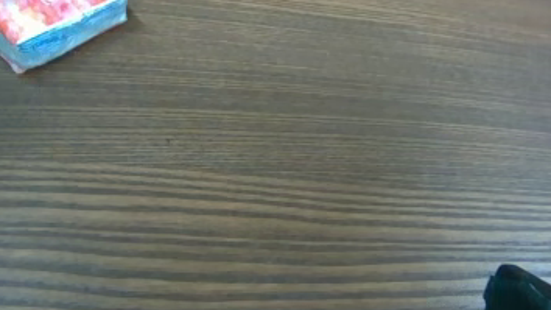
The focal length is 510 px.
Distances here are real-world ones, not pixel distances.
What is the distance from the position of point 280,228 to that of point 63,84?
134mm

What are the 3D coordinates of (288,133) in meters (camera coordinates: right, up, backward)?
(0.007, 0.013, -0.286)

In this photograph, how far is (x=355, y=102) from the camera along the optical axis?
314mm

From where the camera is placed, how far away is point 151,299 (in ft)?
0.729

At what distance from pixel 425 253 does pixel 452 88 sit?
4.85 inches

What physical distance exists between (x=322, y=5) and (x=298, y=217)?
157mm

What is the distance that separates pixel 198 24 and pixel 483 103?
0.197 metres

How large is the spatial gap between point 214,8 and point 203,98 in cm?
6.9

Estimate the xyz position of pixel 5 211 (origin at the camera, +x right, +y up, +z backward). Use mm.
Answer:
(-120, -25, -216)

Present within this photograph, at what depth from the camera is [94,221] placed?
0.228 m

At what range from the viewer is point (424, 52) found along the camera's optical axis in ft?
1.163

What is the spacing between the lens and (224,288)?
0.235 metres

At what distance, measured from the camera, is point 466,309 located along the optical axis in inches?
10.77

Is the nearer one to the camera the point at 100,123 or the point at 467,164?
the point at 100,123

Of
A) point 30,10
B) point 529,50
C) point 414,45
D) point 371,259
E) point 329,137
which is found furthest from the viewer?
point 529,50

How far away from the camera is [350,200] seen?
0.918 ft

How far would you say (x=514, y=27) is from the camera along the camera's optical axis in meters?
0.402

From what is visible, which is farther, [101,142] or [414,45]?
[414,45]

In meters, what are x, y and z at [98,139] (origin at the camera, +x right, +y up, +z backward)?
(-0.088, 0.008, -0.246)

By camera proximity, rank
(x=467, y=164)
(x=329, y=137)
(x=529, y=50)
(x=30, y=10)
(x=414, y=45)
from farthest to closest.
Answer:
(x=529, y=50) > (x=414, y=45) > (x=467, y=164) > (x=329, y=137) > (x=30, y=10)

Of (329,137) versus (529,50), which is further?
(529,50)

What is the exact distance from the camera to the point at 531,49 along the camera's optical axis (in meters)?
0.396

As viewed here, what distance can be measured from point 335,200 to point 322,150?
3.0 centimetres
